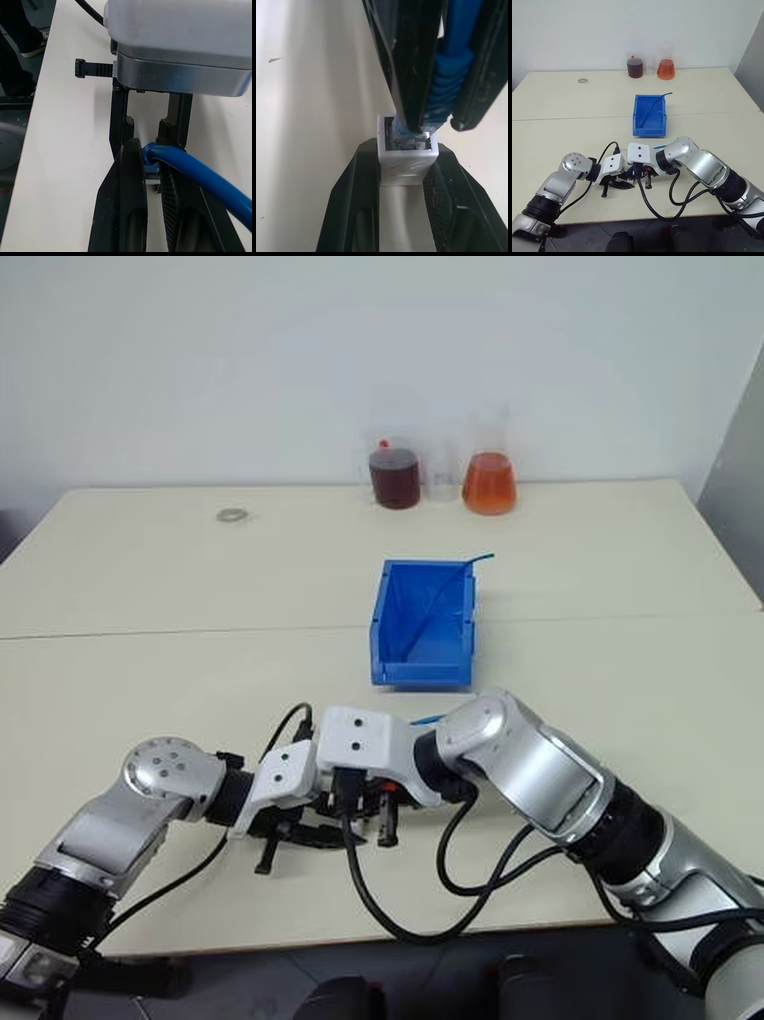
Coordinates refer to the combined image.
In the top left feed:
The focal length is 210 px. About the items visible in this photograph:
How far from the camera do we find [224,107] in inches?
7.07

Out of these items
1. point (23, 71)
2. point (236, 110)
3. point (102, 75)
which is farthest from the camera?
point (23, 71)

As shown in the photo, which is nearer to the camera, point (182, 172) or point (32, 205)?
point (182, 172)

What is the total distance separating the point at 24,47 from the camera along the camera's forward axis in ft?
3.38

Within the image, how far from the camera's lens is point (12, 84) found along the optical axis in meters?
0.90

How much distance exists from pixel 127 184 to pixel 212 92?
4.0 centimetres

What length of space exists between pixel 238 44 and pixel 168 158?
0.125 ft

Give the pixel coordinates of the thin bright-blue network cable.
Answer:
[213, 183]

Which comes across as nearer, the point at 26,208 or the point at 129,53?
the point at 129,53

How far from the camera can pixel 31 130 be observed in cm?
17.8

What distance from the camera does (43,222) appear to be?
0.15m

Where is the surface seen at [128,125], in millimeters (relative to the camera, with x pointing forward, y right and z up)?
(130, 2, 1)

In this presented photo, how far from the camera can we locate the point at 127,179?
0.216ft

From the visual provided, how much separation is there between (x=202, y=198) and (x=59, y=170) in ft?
0.42

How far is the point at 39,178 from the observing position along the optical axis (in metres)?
0.16

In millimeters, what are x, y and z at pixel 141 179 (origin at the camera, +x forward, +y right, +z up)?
(66, 5, -17)

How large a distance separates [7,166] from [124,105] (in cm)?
23.5

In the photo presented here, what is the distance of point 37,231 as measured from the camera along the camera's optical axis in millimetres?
149
